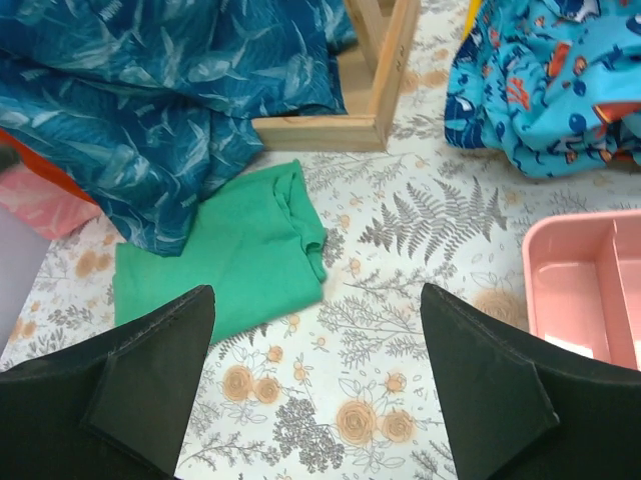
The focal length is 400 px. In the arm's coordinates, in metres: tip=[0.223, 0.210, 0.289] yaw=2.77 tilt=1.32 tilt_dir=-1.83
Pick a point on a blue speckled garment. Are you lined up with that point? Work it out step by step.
Blue speckled garment: pixel (136, 94)
Spot straight below the gripper: (436, 371)
Error right in the image ≈ -0.283 m
Error up in the image ≈ 0.311 m
Image right, in the arm's axes = (cos(yaw), sin(yaw)) = (cos(2.77), sin(2.77)) = (-0.932, 0.363)
Image up, in the arm's axes = (-sin(yaw), cos(yaw)) = (-0.363, -0.932)
Move = error right × image right + error up × image up = -0.283 × (-0.932, 0.363) + 0.311 × (-0.363, -0.932) = (0.151, -0.393) m
Goal = tip + move = (0.223, 0.210) + (0.151, -0.393) = (0.374, -0.183) m
Distance to move = √(0.151² + (-0.393)²) = 0.421 m
Lined up (within 0.02 m)? 0.421 ≥ 0.02, so no
